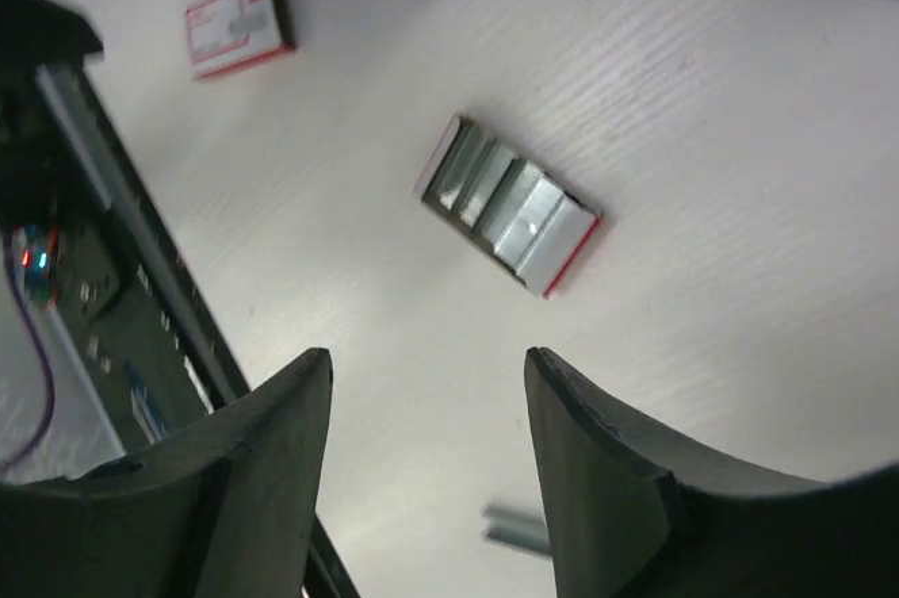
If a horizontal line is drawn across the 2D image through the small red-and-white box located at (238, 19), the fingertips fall below it.
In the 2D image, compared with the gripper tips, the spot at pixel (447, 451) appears lower.
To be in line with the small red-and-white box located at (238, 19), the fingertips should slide 3.6 in left.
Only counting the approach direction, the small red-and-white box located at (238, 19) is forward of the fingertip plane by 7.7 in.
